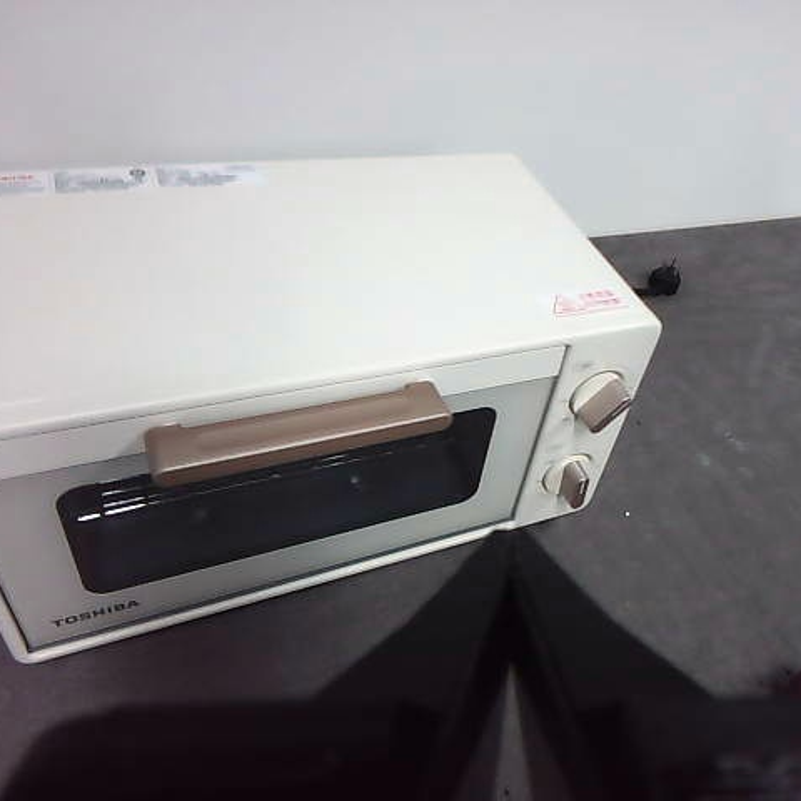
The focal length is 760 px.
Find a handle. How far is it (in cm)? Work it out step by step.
Location: (234, 446)
Opposite edges: (149, 458), (445, 408)
Apparent span = √((445 - 149)² + (458 - 408)²) = 300 px
Real span ≈ 13.1 cm
Distance from the camera = focal length × real span / apparent span = 760 × 13.1 / 300 = 33.2 cm
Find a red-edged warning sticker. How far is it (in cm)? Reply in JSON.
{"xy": [589, 301], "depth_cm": 43.4}
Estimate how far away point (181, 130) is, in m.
0.628
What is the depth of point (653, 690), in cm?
7.9
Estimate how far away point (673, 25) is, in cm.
74.7
